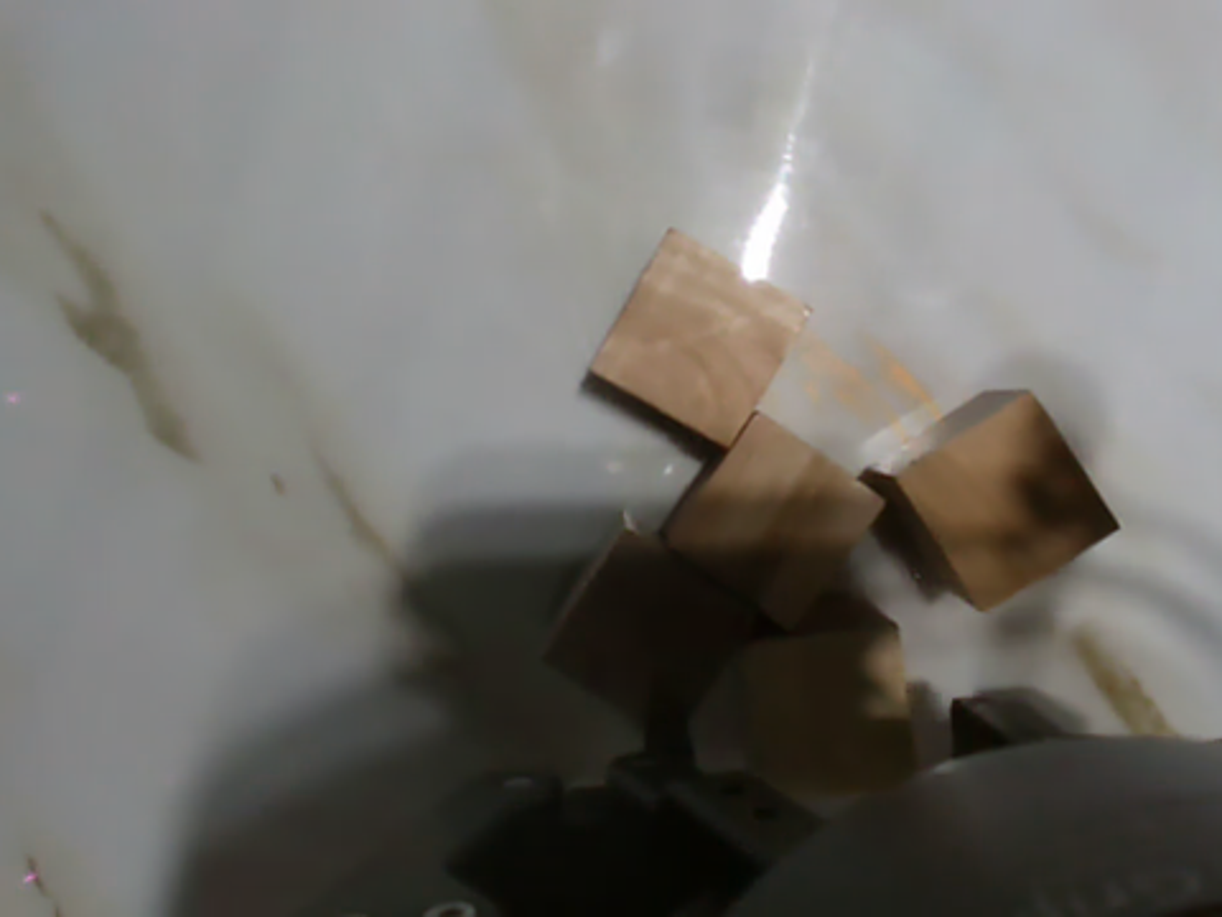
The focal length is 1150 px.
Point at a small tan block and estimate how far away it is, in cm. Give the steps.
Pixel: (693, 352)
Edge pixels: (628, 298), (770, 379)
Span in pixels = √((770 − 628)² + (379 − 298)²) = 163 px
Physical span ≈ 2.9 cm
Depth = focal length × physical span / span in pixels = 1150 × 2.9 / 163 = 20.5 cm
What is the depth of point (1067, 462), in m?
0.209
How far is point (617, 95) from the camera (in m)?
0.233
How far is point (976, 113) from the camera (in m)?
0.233
